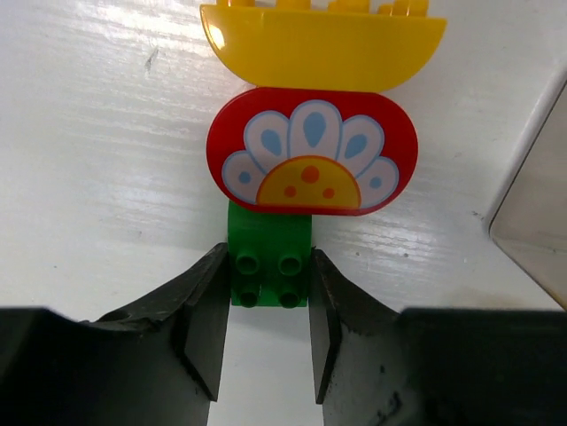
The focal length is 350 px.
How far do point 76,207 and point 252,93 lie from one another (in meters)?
0.096

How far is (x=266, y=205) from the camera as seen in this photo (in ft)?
0.363

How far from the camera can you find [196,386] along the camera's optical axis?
3.45 inches

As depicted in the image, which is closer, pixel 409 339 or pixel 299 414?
pixel 409 339

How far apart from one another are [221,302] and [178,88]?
0.254ft

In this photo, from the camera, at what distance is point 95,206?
14.4 cm

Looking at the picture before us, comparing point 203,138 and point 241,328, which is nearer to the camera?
point 203,138

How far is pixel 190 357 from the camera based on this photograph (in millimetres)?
82

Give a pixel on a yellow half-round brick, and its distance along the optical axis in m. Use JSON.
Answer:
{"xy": [323, 49], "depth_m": 0.091}

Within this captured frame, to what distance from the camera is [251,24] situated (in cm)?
8.8

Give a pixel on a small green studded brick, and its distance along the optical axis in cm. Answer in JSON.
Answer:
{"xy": [270, 257], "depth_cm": 13.4}

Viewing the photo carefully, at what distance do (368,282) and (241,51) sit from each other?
0.114 m

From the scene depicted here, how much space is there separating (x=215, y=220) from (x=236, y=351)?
7.6 cm

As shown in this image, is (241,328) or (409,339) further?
(241,328)

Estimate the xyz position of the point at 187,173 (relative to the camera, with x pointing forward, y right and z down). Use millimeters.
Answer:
(138, -38, -17)

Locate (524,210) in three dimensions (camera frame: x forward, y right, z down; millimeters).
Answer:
(147, 103, -2)

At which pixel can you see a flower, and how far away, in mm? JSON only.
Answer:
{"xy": [312, 151], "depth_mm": 103}

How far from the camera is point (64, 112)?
0.127 meters

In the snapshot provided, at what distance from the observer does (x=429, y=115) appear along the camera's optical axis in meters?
0.130

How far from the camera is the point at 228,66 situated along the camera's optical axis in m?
0.092
